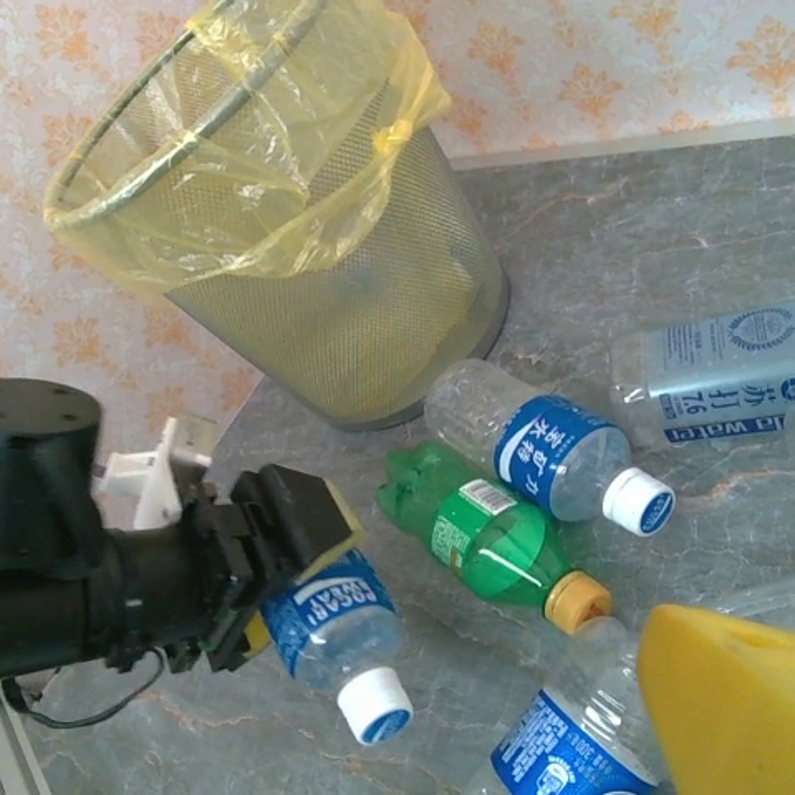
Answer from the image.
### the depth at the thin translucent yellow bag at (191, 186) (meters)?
0.346 m

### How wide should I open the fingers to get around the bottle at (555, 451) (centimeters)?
5.8 cm

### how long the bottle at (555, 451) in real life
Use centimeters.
16.1 cm

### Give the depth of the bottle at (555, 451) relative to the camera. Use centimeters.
35.0 cm

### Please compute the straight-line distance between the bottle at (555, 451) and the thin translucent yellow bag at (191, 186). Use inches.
9.6 in

